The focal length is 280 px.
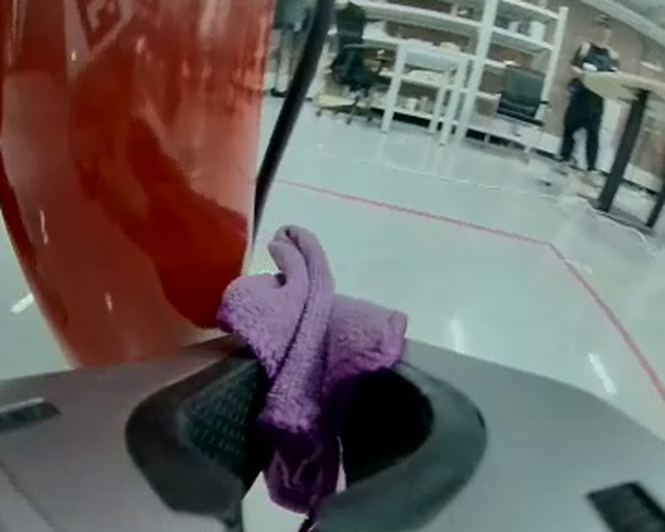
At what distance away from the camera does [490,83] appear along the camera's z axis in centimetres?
284.5

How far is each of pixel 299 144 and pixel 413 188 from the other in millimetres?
600

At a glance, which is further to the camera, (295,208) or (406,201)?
(406,201)

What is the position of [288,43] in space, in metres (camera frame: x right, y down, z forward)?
(-0.603, -3.029, 2.964)

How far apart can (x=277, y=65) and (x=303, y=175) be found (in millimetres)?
3450

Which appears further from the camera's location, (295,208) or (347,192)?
(347,192)

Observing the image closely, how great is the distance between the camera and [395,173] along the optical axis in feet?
3.50

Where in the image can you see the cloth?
[306,350]

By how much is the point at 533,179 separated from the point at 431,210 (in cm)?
129.8

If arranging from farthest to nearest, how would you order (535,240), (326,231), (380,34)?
(380,34), (535,240), (326,231)

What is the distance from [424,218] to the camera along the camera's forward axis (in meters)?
0.78

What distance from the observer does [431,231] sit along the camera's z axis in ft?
2.36

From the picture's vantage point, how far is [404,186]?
95.8cm

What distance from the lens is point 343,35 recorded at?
1.89 m

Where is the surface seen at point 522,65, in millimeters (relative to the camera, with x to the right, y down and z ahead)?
(2635, -2497, 2655)

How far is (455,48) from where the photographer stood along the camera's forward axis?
246.6 cm

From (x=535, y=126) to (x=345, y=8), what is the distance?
6.910 feet

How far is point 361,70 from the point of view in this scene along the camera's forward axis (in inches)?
75.48
